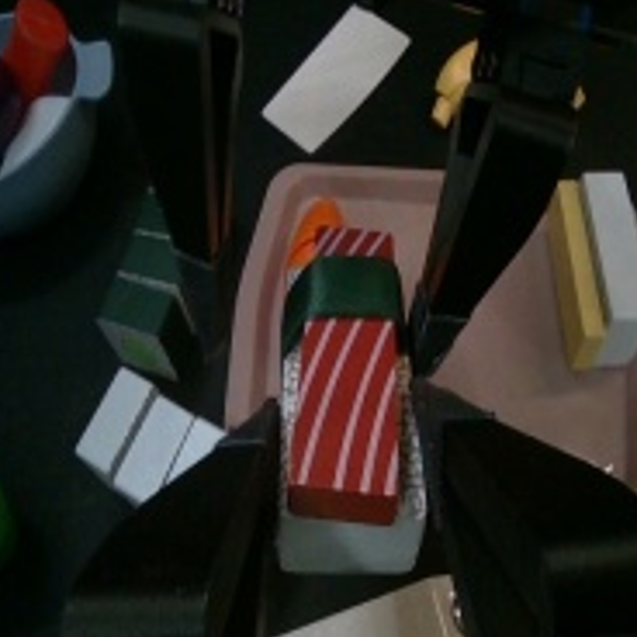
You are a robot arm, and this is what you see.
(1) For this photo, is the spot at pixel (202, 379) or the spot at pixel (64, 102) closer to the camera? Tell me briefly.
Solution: The spot at pixel (202, 379) is the nearer one.
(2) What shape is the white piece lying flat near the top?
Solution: It is a flat rectangle.
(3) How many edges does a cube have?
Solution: 12 edges
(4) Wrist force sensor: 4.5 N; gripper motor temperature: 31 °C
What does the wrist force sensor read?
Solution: 4.5 N
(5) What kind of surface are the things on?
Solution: They are on a dark, almost black surface.
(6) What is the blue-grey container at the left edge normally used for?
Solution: It is normally used for holding things, such as food.
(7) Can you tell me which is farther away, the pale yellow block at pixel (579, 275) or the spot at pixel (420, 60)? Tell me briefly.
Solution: The more distant is the spot at pixel (420, 60).
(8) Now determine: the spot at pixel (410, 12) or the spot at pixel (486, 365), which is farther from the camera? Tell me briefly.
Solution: Looks like the spot at pixel (410, 12).
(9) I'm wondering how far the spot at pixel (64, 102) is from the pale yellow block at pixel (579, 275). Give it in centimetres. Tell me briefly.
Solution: Best guess: 32.1 centimetres.
